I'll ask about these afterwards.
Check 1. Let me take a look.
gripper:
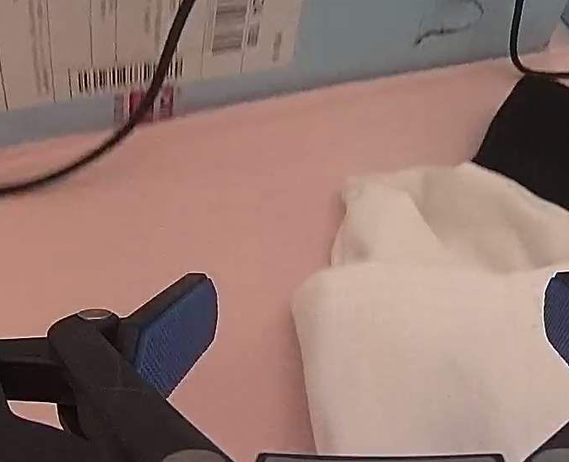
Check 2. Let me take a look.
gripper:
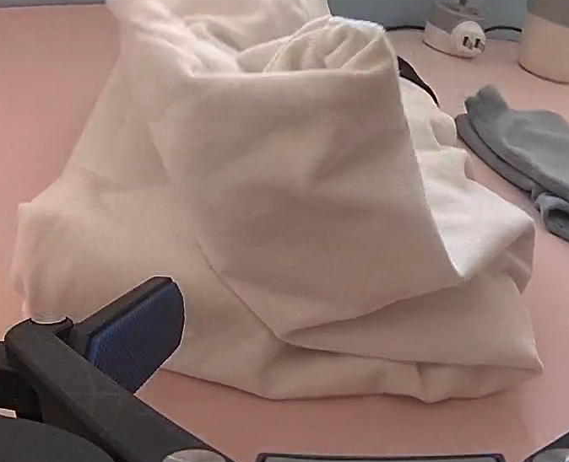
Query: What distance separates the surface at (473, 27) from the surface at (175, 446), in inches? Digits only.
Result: 21.6
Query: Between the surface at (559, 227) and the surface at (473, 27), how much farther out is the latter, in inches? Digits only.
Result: 9.6
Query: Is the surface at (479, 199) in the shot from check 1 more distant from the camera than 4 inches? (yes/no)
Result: Yes.
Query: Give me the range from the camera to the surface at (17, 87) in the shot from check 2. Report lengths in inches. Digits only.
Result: 12.8
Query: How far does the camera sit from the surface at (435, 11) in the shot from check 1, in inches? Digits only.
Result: 10.7
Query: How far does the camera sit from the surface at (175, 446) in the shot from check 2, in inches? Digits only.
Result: 2.9
